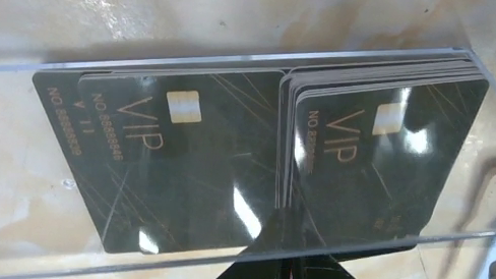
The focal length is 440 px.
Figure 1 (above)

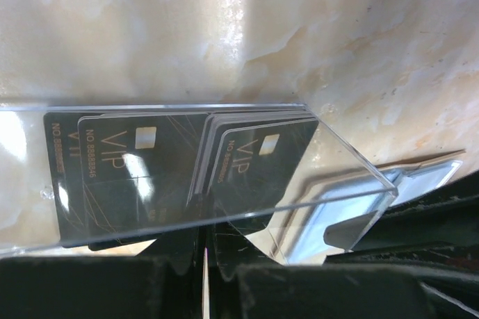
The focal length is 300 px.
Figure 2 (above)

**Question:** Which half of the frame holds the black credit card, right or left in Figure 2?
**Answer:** left

